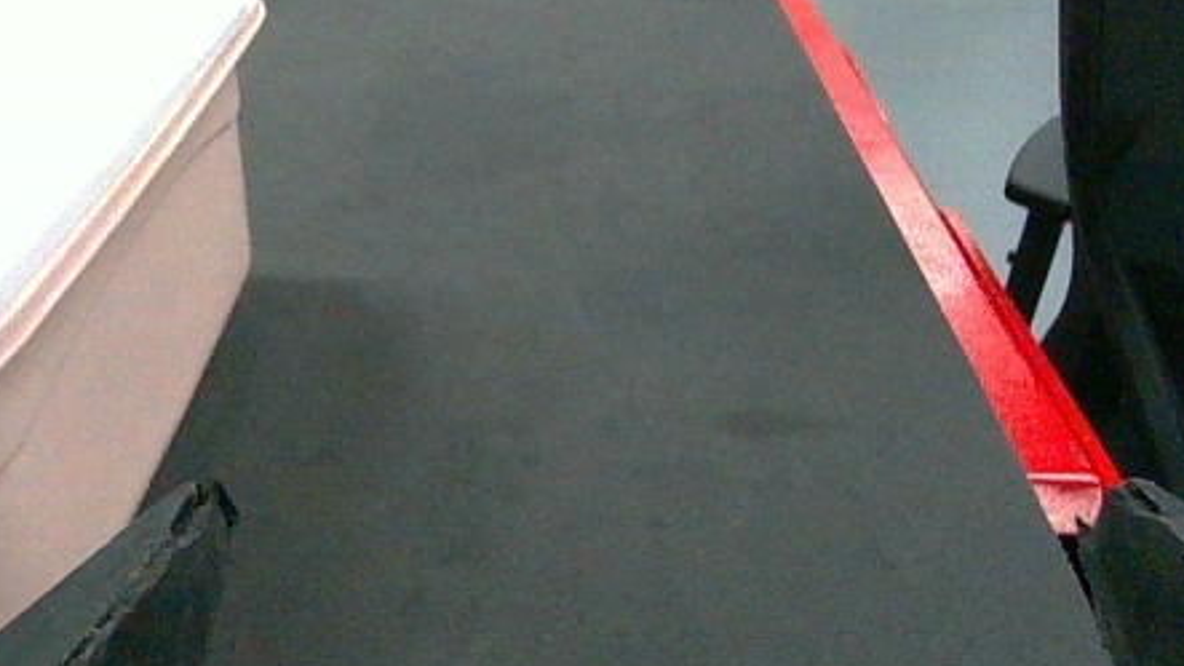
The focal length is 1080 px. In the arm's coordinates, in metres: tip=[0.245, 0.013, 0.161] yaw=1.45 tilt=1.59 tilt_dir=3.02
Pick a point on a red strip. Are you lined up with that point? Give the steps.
Red strip: at (1049, 429)
Where the gripper would land if lowered vertically: below the image
Error right in the image ~ 0.193 m
Error up in the image ~ 0.286 m
Image right, in the arm's axes = (cos(yaw), sin(yaw)) = (cos(1.45), sin(1.45)) = (0.121, 0.993)
Image up, in the arm's axes = (-sin(yaw), cos(yaw)) = (-0.993, 0.121)
Move = error right * image right + error up * image up = 0.193 * (0.121, 0.993) + 0.286 * (-0.993, 0.121) = (-0.261, 0.226) m
New position = tip + move = (0.245, 0.013) + (-0.261, 0.226) = (-0.016, 0.239) m
Distance to move = sqrt((-0.261)**2 + 0.226**2) = 0.345 m
Lined up (within 0.02 m)? 0.345 >= 0.02, so no
